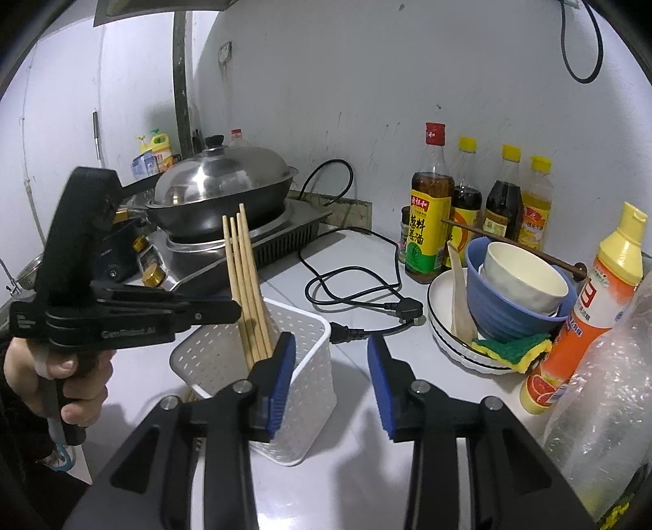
[request] Checking: how far is pixel (252, 388) from the lidded wok at (222, 192)?
A: 187 millimeters B: 365 millimeters
[reply] B: 365 millimeters
[request] quick check: the white counter at (359, 481) or pixel (355, 394) closer to cam?
A: pixel (355, 394) B: the white counter at (359, 481)
[reply] B: the white counter at (359, 481)
[request] What is the Euclidean distance between the white basket at (310, 367) and pixel (282, 435)?
A: 32 millimeters B: 56 millimeters
[reply] B: 56 millimeters
[request] Need to know how much deeper the lidded wok at (222, 192) is than the white basket at (310, 367).
A: 69 millimeters B: 41 millimeters C: 198 millimeters D: 117 millimeters
[reply] C: 198 millimeters
[request] How far into the scene is pixel (500, 312), counting from the camera?
A: 114 millimeters B: 207 millimeters C: 63 millimeters
[reply] B: 207 millimeters
